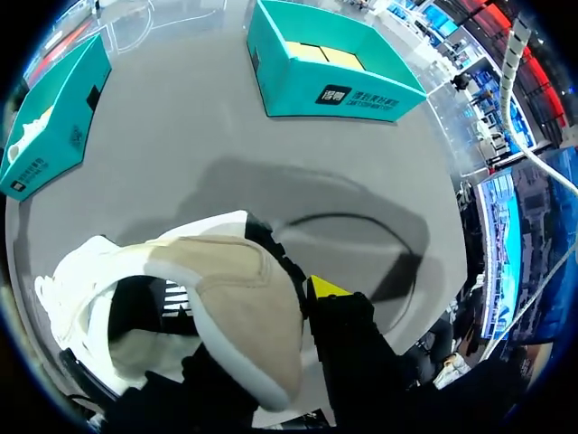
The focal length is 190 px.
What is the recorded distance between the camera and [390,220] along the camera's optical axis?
37.1cm

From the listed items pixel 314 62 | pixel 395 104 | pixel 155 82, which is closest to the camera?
pixel 314 62

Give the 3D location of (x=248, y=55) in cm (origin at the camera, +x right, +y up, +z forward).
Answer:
(-10.8, 36.9, 34.7)

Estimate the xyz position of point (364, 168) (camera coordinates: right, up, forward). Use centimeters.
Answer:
(14.7, 8.2, 37.4)

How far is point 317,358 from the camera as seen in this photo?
0.264 meters

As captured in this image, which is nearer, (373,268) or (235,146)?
(235,146)

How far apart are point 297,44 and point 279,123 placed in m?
0.317

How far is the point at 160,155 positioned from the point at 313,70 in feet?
0.901

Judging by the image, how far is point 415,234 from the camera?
392 mm

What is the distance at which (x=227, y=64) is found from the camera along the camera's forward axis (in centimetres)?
32.4

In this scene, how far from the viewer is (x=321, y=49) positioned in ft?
1.392

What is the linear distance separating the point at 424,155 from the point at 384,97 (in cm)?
27.3

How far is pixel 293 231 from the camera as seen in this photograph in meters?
0.300

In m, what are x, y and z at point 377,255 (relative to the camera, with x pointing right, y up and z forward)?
(0.166, -0.093, 0.343)

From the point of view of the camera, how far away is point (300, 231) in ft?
0.997

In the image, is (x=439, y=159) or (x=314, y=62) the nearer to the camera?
(x=314, y=62)

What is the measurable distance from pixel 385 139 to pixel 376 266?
303 mm

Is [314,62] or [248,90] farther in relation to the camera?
[248,90]

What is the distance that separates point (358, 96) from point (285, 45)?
0.578 ft

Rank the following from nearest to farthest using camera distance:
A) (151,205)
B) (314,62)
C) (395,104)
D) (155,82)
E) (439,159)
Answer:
(314,62)
(151,205)
(155,82)
(395,104)
(439,159)

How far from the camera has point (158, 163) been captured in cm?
25.0

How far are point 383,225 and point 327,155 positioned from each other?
0.596ft

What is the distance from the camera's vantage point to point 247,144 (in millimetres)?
305
